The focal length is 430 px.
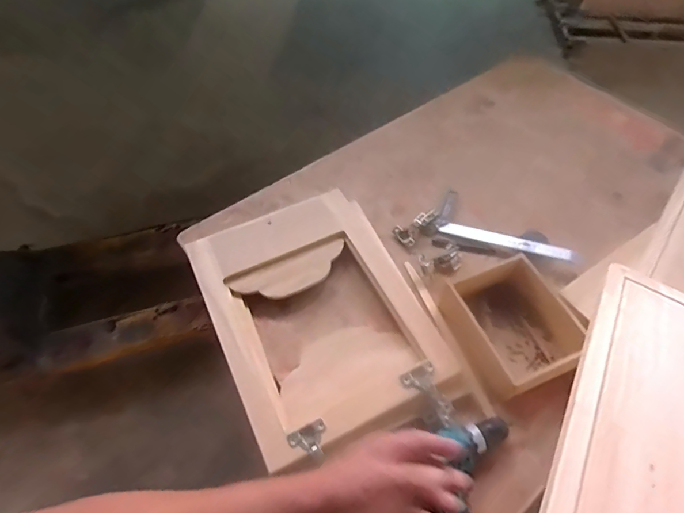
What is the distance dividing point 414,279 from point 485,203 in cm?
28.5

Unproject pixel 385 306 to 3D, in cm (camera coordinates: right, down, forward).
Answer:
(8.5, 9.8, 83.8)

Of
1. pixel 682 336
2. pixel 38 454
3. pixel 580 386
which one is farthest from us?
pixel 38 454

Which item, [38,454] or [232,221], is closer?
[232,221]

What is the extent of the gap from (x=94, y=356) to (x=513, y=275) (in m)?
1.378

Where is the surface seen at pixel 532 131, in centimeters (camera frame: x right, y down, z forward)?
(50.7, -33.2, 113.9)

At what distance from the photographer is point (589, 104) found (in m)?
1.242

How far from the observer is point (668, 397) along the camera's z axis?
1.683 ft

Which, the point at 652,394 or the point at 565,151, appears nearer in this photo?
the point at 652,394

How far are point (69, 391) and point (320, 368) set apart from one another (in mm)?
1164

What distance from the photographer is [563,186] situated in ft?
3.385

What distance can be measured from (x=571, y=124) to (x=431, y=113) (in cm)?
38.1

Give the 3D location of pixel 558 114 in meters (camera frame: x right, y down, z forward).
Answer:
(0.600, -0.394, 1.187)

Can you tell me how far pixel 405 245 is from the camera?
93.8 centimetres

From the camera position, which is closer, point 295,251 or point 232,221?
point 295,251

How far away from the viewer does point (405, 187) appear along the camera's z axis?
3.407 feet

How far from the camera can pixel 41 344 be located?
56.72 inches

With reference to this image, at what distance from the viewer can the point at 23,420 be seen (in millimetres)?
1459

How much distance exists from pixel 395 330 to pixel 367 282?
0.401 feet

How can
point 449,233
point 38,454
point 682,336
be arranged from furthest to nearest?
point 38,454 > point 449,233 > point 682,336

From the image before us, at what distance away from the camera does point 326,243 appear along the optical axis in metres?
0.891

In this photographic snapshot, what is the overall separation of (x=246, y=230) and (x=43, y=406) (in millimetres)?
1146

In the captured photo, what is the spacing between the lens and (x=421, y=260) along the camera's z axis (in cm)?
89.7
